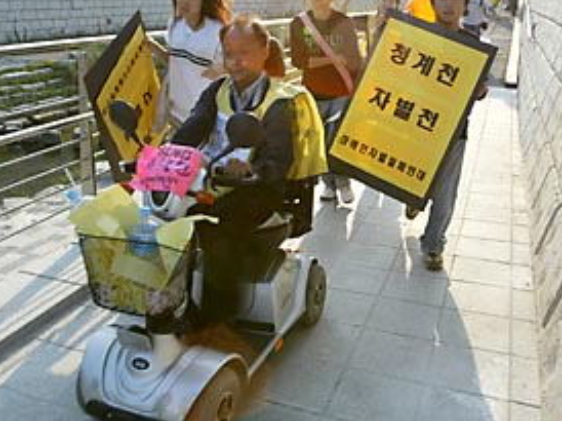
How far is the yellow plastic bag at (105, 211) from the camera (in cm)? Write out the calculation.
Edge pixels: (68, 216), (141, 216)
Physical size ~ 24.5 cm
Size in the image = 141 - 68 = 73 px
Focal length ~ 620 px
Depth = focal length * physical size / size in the image = 620 * 24.5 / 73 = 208.1 cm
